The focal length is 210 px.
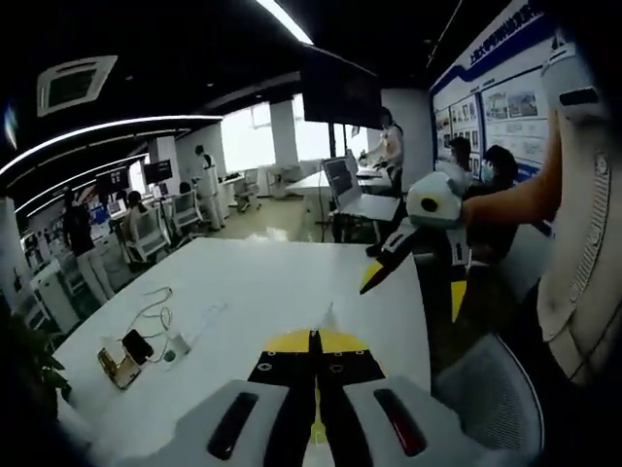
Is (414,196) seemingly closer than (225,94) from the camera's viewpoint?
Yes

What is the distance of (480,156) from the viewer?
1704mm

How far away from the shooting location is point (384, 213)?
0.90 metres

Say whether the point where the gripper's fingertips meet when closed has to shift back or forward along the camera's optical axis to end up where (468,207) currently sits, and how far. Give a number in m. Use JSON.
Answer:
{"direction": "forward", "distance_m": 0.130}

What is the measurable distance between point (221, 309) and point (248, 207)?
4.37 meters

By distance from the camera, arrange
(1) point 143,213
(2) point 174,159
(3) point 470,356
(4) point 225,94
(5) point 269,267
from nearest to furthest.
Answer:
(3) point 470,356 < (5) point 269,267 < (1) point 143,213 < (4) point 225,94 < (2) point 174,159

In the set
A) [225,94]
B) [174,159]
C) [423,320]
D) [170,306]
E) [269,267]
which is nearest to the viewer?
[423,320]

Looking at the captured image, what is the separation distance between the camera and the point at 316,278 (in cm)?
66.7

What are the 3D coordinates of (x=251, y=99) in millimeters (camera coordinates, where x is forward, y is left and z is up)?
(4336, 1648, 3444)

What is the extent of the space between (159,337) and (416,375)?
0.67 metres

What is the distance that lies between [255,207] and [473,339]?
15.074 feet

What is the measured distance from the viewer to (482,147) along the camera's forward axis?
1616 millimetres

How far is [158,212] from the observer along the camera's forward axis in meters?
2.06

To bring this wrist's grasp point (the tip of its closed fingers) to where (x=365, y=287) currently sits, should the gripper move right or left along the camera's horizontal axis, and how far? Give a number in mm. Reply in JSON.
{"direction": "right", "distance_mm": 70}

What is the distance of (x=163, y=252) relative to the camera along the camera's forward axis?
2275 millimetres

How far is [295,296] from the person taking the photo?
0.60 metres

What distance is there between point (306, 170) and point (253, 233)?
7.477 ft

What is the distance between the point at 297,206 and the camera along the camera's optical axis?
14.457 ft

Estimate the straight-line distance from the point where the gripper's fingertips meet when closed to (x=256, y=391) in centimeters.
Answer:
7.7

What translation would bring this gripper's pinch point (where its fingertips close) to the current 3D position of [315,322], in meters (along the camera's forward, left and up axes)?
(0.365, -0.004, -0.177)

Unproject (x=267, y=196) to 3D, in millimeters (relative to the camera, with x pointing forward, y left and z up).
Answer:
(5228, 1232, 964)

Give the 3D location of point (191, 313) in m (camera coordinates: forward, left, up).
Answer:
(0.527, 0.387, -0.254)

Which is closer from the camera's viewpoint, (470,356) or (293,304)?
(470,356)

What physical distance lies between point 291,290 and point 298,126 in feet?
15.85

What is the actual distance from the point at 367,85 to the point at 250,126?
4885 mm

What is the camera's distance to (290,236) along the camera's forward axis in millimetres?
2959

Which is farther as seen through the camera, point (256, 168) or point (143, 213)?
point (256, 168)
